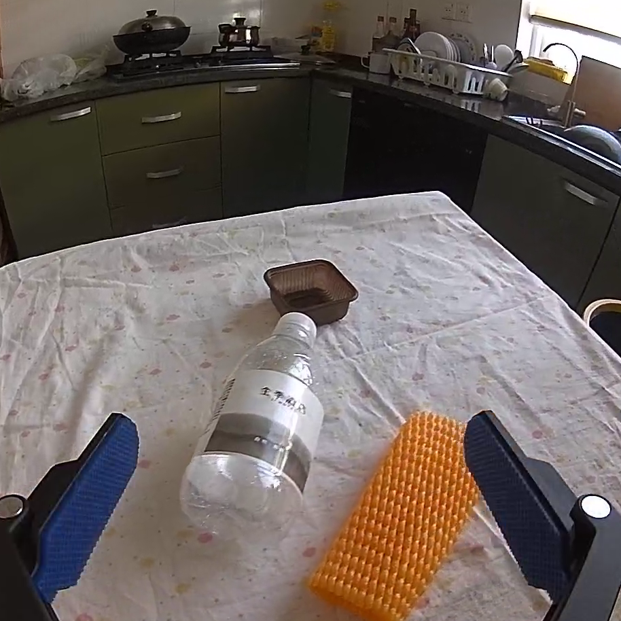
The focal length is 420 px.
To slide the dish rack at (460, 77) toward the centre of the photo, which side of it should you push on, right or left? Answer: right
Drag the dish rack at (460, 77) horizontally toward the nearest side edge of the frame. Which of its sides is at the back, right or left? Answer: left
